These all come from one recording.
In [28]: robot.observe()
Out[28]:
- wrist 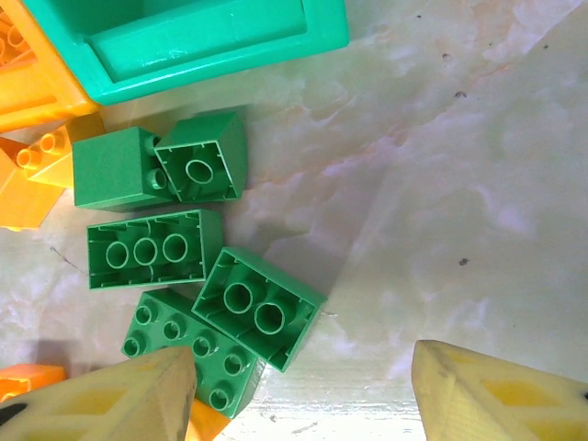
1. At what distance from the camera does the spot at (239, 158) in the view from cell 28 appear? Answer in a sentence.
Its depth is about 16.8 centimeters.
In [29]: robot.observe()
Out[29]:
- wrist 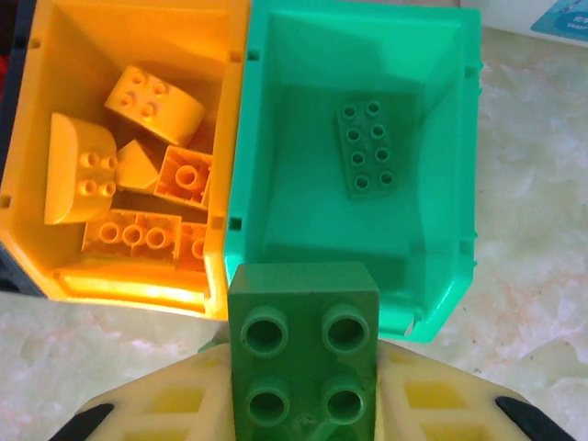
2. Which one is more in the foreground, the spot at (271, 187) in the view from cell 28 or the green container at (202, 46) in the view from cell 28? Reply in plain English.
Should be the green container at (202, 46) in the view from cell 28.
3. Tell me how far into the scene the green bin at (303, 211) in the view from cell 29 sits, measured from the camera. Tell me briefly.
Roughly 25.4 centimeters from the viewpoint.
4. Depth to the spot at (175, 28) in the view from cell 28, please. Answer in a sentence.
It's about 14.4 centimeters away.
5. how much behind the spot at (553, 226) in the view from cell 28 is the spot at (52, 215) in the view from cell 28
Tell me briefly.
By about 7.0 centimeters.
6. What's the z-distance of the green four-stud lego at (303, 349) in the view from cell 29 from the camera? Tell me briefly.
Depth: 7.3 centimeters.
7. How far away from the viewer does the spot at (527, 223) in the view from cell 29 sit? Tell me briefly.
Roughly 24.7 centimeters from the viewpoint.
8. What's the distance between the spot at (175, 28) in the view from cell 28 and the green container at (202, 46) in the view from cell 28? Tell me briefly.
approx 1.2 centimeters
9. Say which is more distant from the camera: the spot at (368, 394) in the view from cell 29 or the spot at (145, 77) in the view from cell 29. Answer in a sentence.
I think the spot at (145, 77) in the view from cell 29.
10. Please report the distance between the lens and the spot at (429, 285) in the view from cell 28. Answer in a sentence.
The depth is 15.2 centimeters.
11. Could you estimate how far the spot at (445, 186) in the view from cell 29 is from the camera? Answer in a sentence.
Its depth is about 18.8 centimeters.
